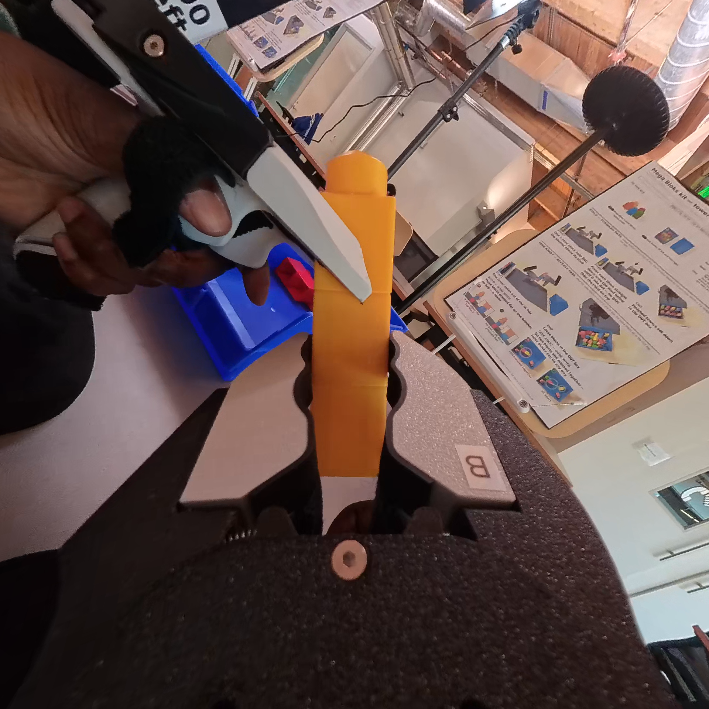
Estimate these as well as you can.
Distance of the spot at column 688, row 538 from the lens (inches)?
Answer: 131.2 in
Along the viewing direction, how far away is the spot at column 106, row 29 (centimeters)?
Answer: 8.2 cm
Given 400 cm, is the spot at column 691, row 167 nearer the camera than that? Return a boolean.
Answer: true
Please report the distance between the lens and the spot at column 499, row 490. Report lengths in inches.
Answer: 2.6 in
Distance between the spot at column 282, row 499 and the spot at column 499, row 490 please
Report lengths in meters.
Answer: 0.049 m
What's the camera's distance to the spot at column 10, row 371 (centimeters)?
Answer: 13.3 cm
